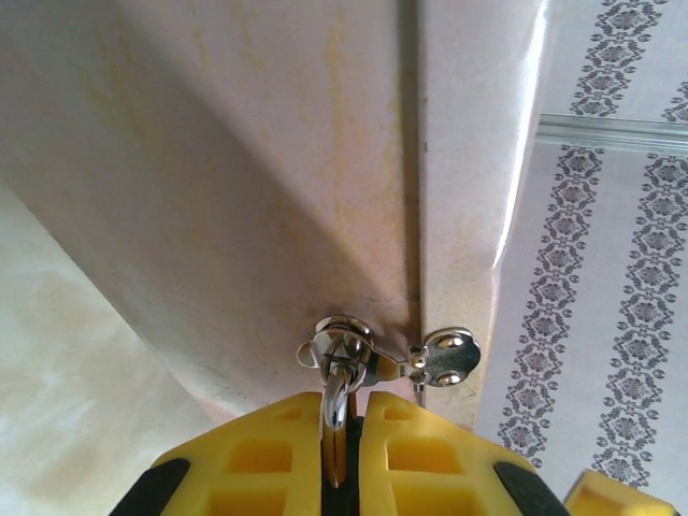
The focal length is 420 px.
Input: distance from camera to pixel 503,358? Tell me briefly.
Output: Around 0.699 metres.
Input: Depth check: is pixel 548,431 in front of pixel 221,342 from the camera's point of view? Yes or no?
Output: no
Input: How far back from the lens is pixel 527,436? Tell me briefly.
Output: 0.656 metres.
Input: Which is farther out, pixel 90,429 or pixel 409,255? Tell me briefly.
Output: Pixel 90,429, by depth.
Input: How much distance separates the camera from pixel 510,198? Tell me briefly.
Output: It's 0.058 metres away.
